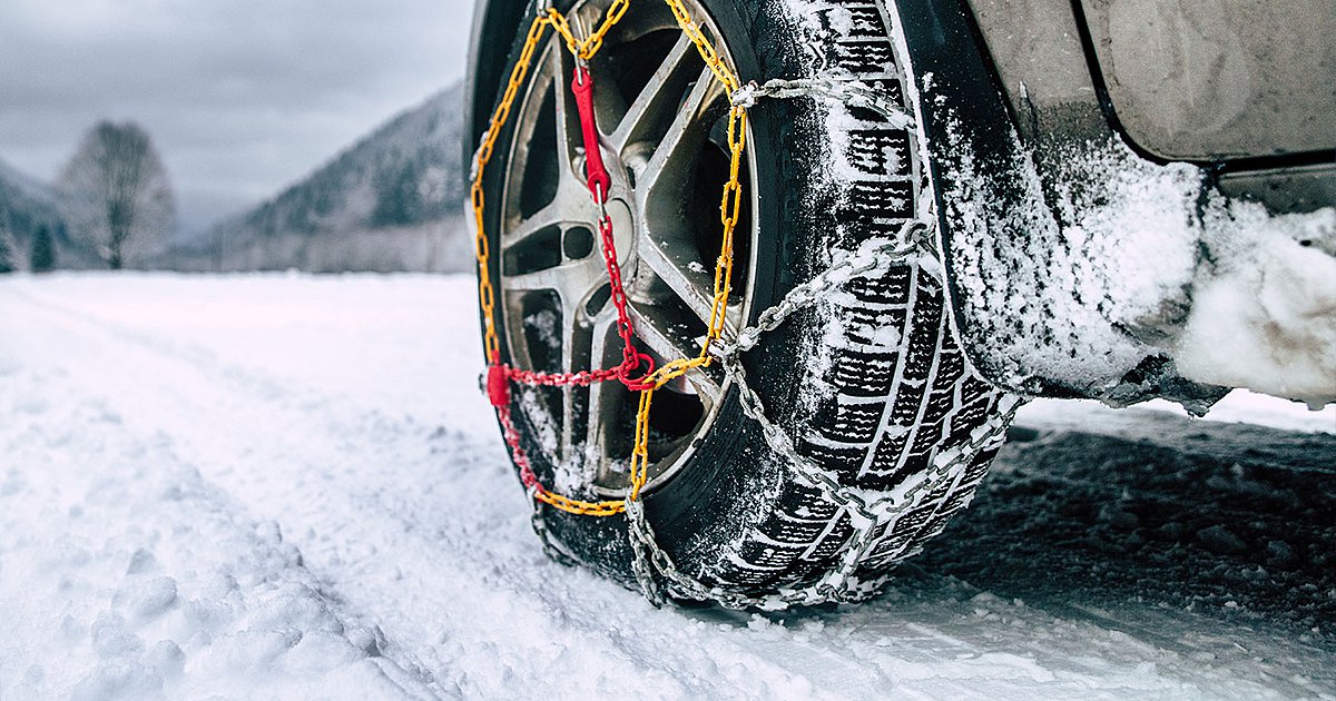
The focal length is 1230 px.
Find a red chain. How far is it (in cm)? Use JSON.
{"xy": [612, 266], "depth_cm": 102.1}
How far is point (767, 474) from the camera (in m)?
0.892
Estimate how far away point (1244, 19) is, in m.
0.693
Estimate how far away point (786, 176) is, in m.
0.857
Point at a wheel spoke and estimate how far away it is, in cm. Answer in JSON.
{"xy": [566, 120], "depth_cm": 110.0}
